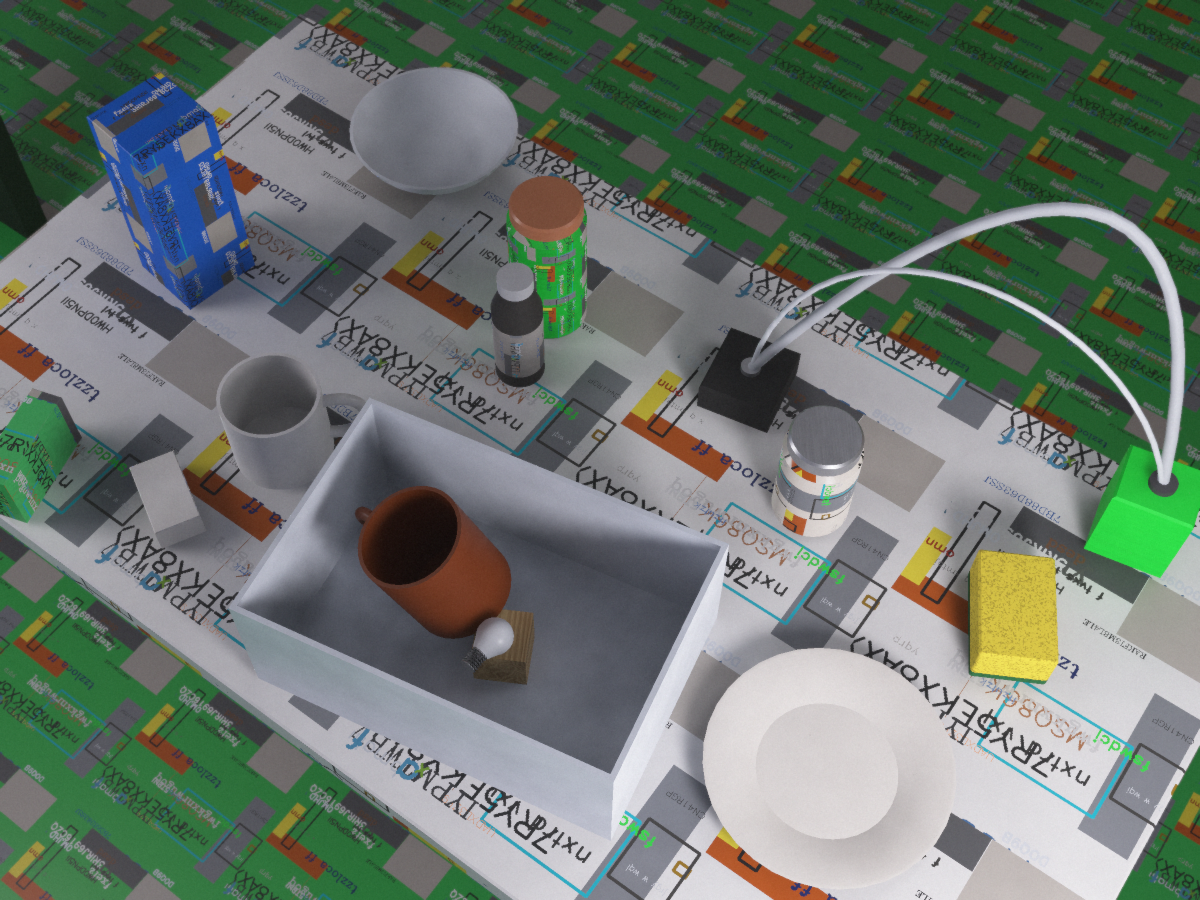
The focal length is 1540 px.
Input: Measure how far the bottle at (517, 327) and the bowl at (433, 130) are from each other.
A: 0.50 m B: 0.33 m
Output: B
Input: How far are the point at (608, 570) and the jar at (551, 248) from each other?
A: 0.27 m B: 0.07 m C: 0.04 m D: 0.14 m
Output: A
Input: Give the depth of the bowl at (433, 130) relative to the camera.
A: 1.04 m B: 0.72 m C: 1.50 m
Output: C
